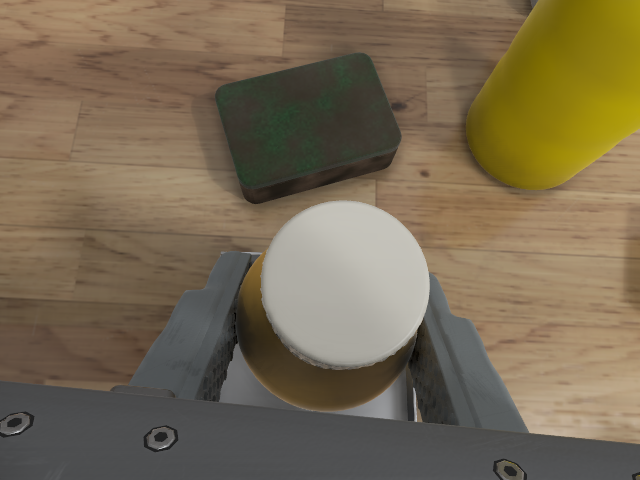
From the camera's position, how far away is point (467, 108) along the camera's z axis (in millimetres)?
305

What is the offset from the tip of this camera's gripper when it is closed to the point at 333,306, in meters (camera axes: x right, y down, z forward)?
(0.000, -0.004, -0.078)

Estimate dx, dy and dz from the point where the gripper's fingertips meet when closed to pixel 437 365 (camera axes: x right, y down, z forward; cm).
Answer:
(2.6, 1.4, -5.0)

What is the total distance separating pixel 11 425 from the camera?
0.065m

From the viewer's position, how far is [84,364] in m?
0.250

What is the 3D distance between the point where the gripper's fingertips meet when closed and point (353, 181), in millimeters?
135

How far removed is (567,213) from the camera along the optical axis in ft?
0.942

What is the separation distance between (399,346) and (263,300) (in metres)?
0.026

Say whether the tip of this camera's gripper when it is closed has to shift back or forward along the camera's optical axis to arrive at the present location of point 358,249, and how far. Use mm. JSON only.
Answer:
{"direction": "back", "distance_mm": 75}

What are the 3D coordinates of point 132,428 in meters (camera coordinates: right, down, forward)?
(-0.027, 0.027, 0.068)

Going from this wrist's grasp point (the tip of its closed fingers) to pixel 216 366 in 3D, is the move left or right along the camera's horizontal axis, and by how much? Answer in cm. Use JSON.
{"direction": "left", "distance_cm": 2.7}

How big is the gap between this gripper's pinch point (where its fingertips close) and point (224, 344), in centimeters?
5.1

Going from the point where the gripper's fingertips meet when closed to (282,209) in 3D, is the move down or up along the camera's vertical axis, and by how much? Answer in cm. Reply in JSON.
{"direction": "up", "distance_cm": 3.5}

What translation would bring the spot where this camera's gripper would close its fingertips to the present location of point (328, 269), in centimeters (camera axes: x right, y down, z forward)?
(-0.1, -1.1, -7.6)

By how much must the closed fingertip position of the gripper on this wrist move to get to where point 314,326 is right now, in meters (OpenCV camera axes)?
(-0.003, -0.001, -0.080)

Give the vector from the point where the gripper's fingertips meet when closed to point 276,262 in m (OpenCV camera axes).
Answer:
(-0.010, -0.012, -0.077)

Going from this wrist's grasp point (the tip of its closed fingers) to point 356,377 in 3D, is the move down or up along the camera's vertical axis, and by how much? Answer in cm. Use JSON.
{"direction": "down", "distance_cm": 1.8}

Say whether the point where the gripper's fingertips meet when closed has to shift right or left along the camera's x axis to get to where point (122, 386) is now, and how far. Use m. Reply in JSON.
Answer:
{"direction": "left", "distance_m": 0.040}

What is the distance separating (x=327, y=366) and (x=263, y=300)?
0.054ft

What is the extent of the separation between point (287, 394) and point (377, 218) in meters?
0.060
